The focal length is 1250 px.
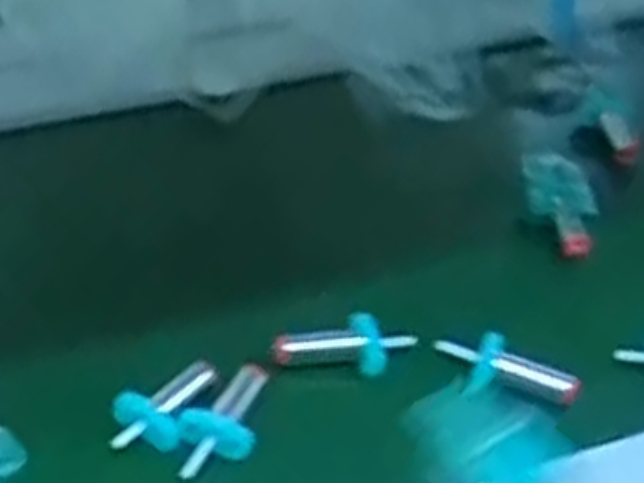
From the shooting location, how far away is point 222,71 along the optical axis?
29.72 inches

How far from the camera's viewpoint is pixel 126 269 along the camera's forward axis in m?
0.91

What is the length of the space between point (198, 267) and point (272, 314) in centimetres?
6.3

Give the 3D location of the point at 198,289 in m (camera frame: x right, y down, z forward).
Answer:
(-0.090, 0.035, 0.910)

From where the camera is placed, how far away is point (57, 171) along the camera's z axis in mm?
867

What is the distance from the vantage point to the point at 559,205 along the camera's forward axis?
66.0cm

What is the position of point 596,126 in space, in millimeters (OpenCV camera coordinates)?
(156, -65, 735)

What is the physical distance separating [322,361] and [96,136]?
1.072 ft

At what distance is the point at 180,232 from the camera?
0.88m

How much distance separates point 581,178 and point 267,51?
0.20 m

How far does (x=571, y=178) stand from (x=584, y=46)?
156 millimetres

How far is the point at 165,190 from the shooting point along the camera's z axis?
860 millimetres

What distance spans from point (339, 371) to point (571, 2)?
32.8 centimetres

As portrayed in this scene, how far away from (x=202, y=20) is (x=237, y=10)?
0.03m

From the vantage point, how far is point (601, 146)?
0.72 meters

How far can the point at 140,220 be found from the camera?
2.885ft

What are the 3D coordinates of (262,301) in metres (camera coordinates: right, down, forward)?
(-0.043, 0.043, 0.904)

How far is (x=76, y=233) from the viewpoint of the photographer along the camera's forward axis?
2.944ft
